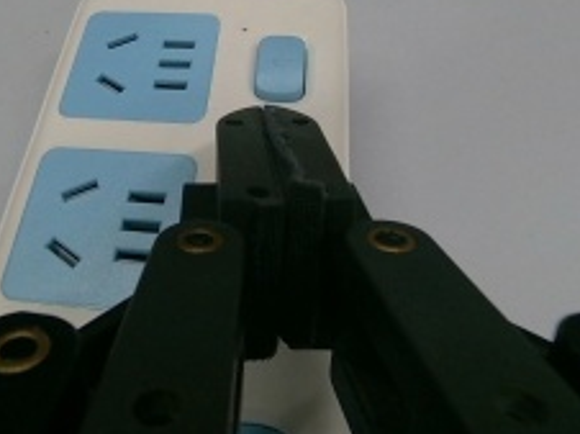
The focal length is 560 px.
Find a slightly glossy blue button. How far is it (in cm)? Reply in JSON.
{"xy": [281, 50], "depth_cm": 12.9}
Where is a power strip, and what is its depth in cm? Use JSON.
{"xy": [191, 50], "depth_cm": 13.4}
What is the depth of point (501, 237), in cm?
13.3
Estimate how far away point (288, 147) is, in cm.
9.1
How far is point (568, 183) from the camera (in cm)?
13.9
